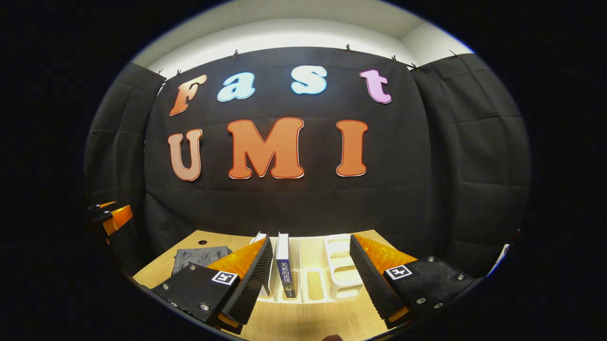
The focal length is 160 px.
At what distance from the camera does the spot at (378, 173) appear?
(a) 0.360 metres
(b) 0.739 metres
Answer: b
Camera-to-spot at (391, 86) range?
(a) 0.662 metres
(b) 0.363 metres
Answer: a
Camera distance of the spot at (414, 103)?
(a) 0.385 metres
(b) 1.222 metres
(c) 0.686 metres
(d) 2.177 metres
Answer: c
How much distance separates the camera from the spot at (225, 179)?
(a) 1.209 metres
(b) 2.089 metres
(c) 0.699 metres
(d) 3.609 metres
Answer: c
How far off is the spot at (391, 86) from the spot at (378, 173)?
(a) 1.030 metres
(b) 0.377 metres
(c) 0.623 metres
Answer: c
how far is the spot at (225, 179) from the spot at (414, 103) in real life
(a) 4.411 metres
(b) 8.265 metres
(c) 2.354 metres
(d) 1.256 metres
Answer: d
